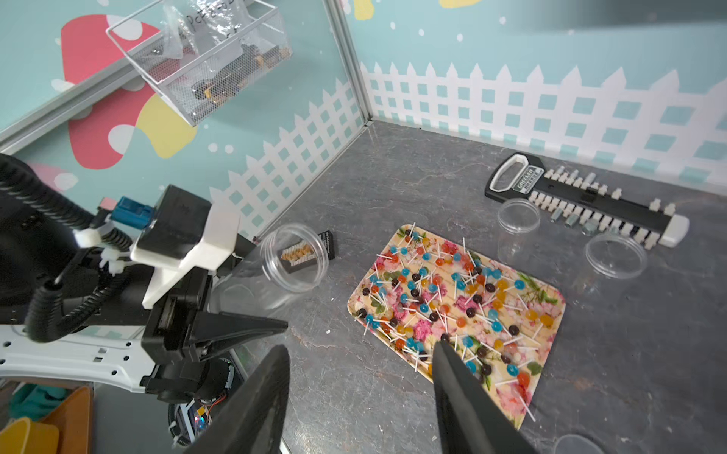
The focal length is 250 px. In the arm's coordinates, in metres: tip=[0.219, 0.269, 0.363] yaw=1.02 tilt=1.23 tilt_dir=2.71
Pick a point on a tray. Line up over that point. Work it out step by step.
Tray: at (551, 310)
Spot straight below the gripper: (442, 441)
Gap right in the picture: about 0.191 m
Gap up in the picture: about 0.141 m
Picture right, in the arm's axes = (cos(yaw), sin(yaw)) = (cos(1.02), sin(1.02)) = (0.523, 0.852)
Picture up, in the arm's axes = (-sin(yaw), cos(yaw)) = (-0.852, 0.523)
Move = gap right * picture right + gap up * picture up = 0.191 * (0.523, 0.852) + 0.141 * (-0.852, 0.523) = (-0.020, 0.236) m
Target = tip + move = (0.219, 0.269) + (-0.020, 0.236) = (0.199, 0.505) m
Length of the move = sqrt((-0.020)^2 + 0.236^2) = 0.237 m
Lined up before moving (within 0.02 m)? 0.237 >= 0.02, so no
